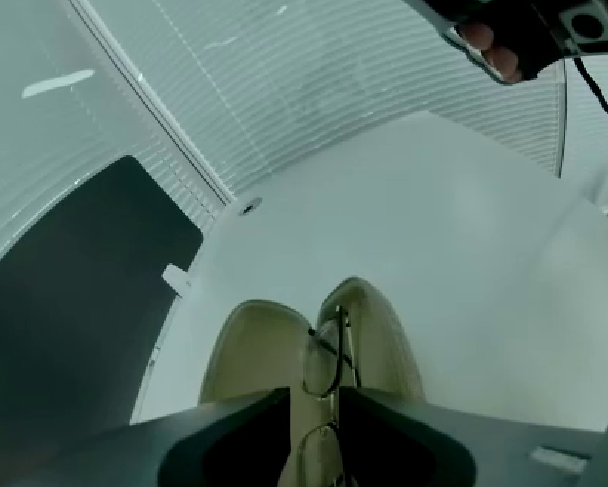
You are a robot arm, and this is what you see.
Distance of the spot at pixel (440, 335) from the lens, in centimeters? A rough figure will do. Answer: 13 centimeters
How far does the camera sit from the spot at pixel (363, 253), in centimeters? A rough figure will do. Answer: 23 centimeters
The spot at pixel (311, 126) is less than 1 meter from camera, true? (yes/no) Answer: yes
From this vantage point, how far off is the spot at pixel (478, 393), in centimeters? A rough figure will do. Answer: 9 centimeters
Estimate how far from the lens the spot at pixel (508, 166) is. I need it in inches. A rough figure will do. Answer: 9 inches
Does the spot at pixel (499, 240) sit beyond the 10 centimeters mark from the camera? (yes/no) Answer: yes
